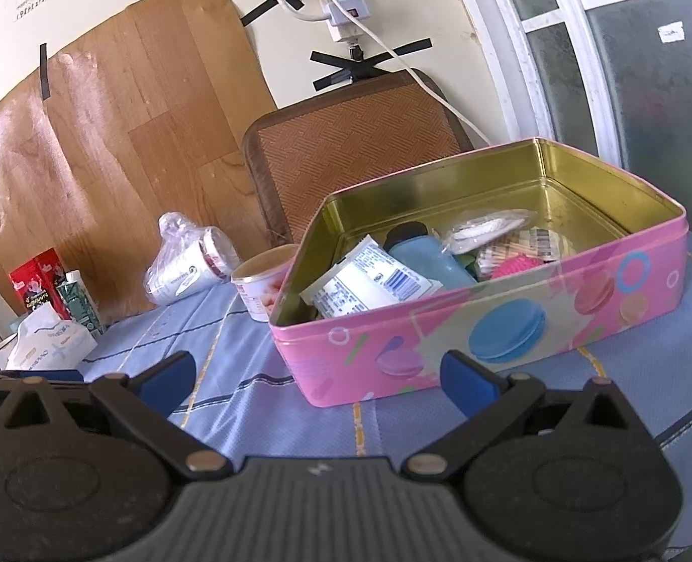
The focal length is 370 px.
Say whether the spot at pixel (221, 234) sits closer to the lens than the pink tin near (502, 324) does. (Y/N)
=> N
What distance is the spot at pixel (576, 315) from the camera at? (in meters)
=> 0.196
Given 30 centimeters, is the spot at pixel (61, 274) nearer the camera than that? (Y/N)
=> N
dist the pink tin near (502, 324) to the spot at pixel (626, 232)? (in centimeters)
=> 19.0
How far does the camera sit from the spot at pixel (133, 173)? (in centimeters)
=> 58.4
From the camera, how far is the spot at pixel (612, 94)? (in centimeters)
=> 36.0
